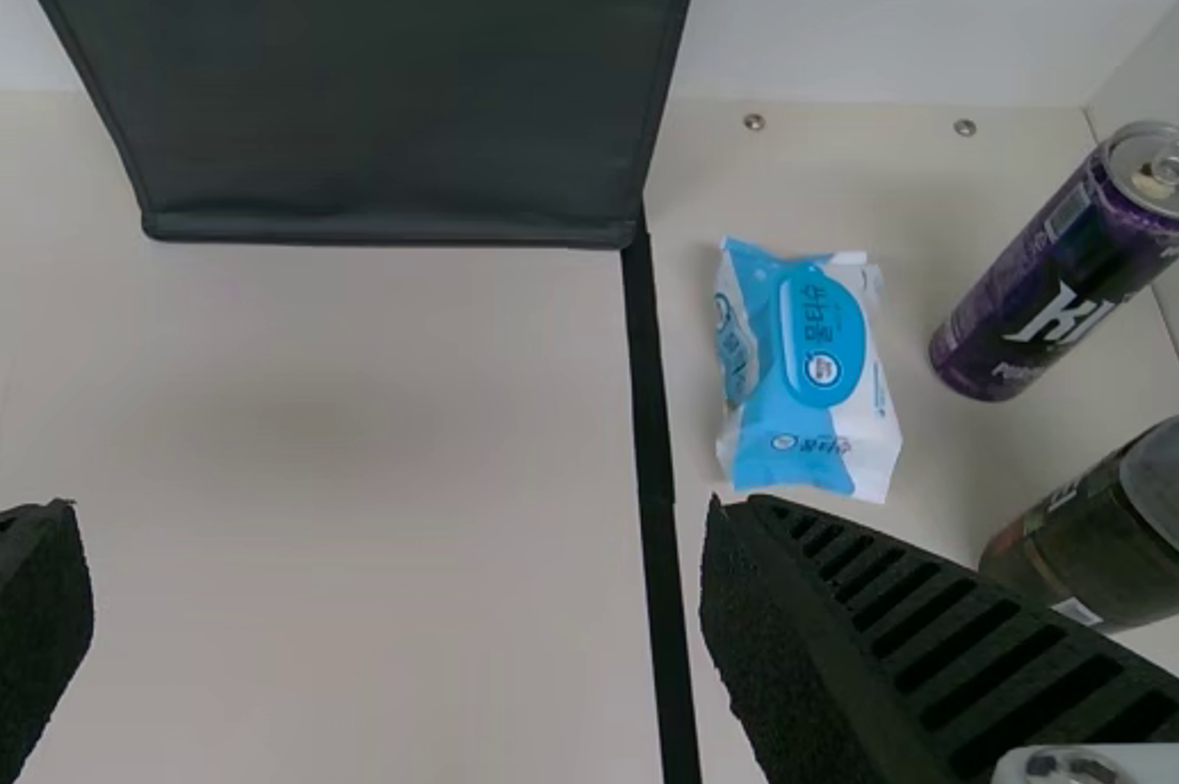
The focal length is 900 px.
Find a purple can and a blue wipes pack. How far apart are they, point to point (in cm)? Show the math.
Purple can: at (1109, 233), depth ≈ 38.5 cm
Blue wipes pack: at (810, 420), depth ≈ 43.9 cm
Difference across the image ≈ 13.5 cm
Depth difference = 43.9 − 38.5 = 5.4 cm
Straight-line distance = √(difference across the image² + depth difference²) = √(13.5² + 5.4²) = 14.5 cm
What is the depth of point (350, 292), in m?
0.526
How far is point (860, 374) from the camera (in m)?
0.443
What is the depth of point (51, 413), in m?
0.489
